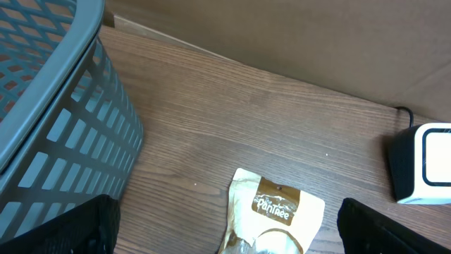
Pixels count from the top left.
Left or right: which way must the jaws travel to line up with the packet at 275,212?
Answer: Right, as far as I can tell.
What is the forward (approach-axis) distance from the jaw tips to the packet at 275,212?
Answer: I'd say 19.4 centimetres.
